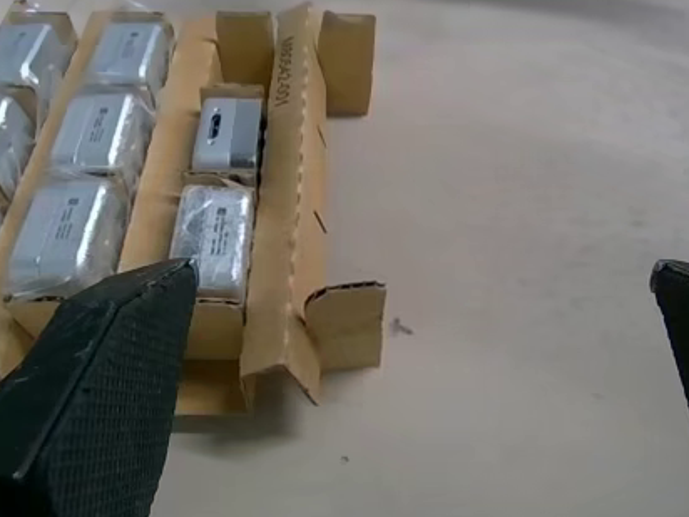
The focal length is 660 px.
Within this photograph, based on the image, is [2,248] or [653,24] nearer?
[2,248]

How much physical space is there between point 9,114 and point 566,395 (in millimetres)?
222

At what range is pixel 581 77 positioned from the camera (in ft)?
1.06

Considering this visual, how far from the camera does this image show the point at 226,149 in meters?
0.23

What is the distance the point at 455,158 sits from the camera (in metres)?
0.29

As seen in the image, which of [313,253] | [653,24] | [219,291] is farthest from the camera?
[653,24]

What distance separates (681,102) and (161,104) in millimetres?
244

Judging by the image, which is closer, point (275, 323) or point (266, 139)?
point (275, 323)

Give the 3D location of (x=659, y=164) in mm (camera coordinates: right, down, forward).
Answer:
(141, -42, 288)

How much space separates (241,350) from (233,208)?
0.151ft

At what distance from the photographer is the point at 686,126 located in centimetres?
30.4

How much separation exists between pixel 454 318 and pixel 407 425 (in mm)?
45

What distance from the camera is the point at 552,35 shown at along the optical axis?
344 mm

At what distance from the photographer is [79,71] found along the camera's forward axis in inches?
10.41

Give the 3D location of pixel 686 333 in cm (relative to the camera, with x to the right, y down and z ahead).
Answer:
(4.9, 1.1, 9.2)

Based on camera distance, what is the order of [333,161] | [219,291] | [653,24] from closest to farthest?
[219,291] → [333,161] → [653,24]

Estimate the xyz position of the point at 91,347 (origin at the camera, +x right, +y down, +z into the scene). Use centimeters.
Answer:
(-2.7, 0.9, 7.0)

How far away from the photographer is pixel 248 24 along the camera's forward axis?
0.28 meters

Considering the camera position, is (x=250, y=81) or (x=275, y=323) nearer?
(x=275, y=323)

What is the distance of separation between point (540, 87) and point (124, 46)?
7.61 inches

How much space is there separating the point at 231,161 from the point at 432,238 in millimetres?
86

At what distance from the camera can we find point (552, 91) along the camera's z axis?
317mm

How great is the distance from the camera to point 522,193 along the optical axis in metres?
0.28
